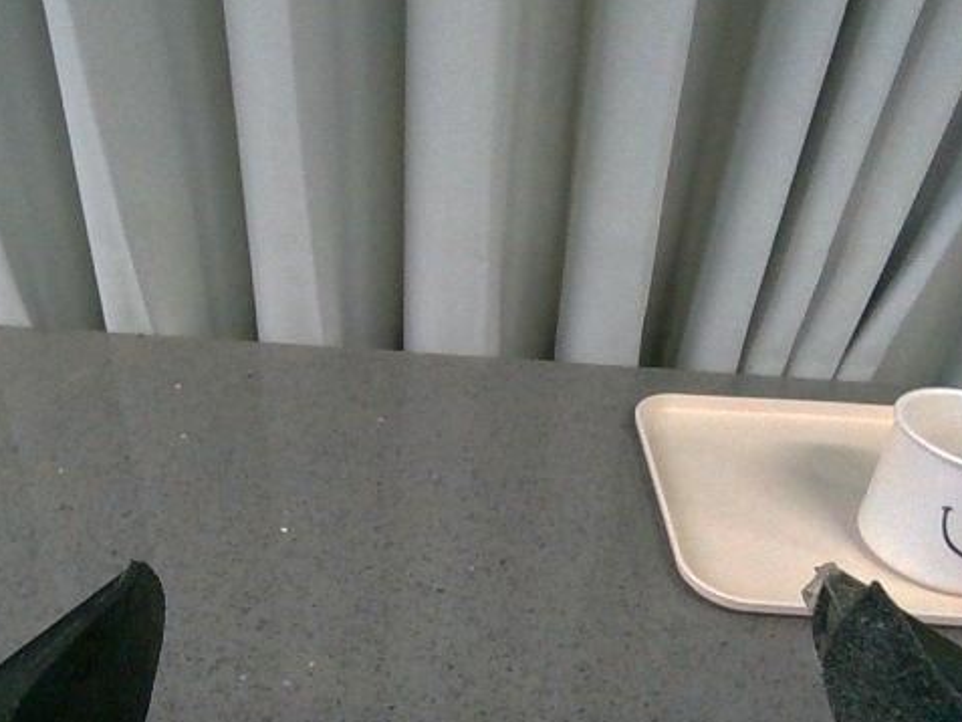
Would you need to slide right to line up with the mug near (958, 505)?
yes
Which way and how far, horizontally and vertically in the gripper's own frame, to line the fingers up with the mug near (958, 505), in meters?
right 0.270 and down 0.166
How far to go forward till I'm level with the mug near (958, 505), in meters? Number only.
0.250
